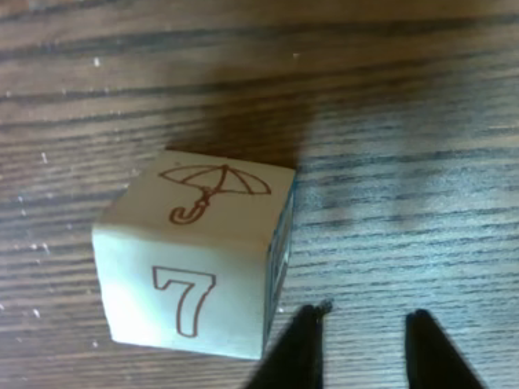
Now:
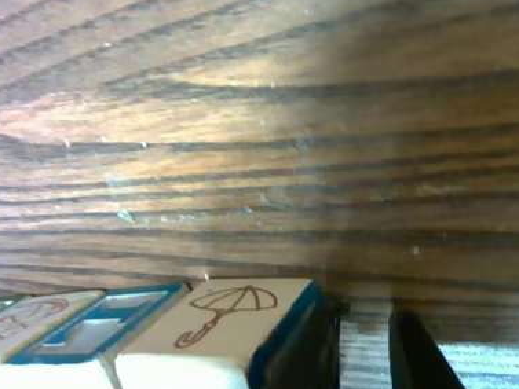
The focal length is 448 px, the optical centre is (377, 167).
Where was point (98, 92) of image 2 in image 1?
out of view
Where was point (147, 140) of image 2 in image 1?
out of view
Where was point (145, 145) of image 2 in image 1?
out of view
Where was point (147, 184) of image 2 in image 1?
out of view
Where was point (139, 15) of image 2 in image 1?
out of view
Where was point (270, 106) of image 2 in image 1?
out of view
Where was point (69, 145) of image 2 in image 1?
out of view
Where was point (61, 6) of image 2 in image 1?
out of view
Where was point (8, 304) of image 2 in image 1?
out of view
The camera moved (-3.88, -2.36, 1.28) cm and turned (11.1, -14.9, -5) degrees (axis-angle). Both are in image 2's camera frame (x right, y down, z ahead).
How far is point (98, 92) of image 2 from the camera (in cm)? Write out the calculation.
In image 1: out of view, so can't triangulate
Estimated depth ≈ 10.5 cm
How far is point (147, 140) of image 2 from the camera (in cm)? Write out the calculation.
In image 1: out of view, so can't triangulate
Estimated depth ≈ 10.5 cm
